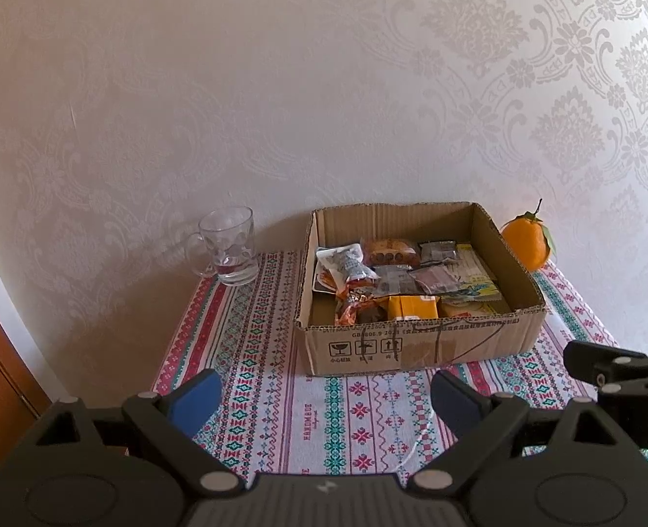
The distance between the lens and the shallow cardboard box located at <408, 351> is 339 mm.
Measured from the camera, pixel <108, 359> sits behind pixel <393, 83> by 306 mm.
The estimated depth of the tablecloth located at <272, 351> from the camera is 408 mm.
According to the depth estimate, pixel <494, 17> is 372 mm from the camera.
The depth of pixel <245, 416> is 333 mm.
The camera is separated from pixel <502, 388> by 321 mm.
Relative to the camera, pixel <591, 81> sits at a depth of 397 mm.
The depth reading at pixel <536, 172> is 492 mm.
